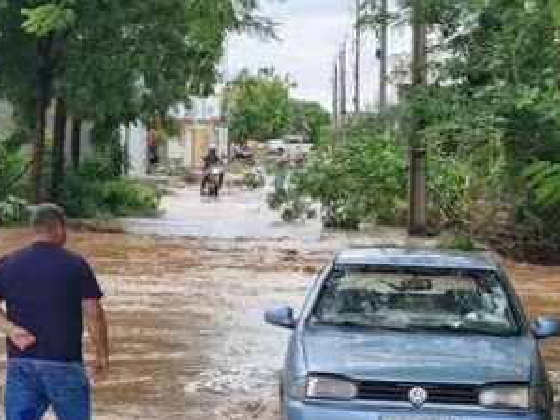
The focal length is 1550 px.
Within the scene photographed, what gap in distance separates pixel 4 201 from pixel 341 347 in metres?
27.0

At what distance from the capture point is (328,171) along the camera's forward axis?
121ft

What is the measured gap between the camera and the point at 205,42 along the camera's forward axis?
18502 millimetres

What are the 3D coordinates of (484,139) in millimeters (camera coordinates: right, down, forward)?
(3717, -1270, 28473)

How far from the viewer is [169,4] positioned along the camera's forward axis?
107 feet

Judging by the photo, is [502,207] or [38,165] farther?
[38,165]

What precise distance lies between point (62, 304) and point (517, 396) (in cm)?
282

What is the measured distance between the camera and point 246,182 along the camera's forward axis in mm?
66748

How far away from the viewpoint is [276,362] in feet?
46.8

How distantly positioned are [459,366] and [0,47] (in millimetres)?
26665

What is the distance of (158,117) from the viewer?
36713 millimetres

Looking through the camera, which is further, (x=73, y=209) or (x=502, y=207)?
(x=73, y=209)

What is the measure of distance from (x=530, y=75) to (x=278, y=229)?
7.83m

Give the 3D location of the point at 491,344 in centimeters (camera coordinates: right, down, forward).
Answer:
(136, 86, 991)

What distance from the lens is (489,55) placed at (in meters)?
30.7

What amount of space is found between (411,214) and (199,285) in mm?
10620

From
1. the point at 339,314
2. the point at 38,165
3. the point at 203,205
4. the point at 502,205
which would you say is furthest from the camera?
the point at 203,205

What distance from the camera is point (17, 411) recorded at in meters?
9.22

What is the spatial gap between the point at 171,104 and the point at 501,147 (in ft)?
33.9

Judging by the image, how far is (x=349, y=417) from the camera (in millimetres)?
9366

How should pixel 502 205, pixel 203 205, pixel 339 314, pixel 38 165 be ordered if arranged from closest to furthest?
pixel 339 314 < pixel 502 205 < pixel 38 165 < pixel 203 205

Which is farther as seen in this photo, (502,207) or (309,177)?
(309,177)

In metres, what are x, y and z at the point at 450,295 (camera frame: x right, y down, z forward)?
(1.17, 0.59, 10.68)
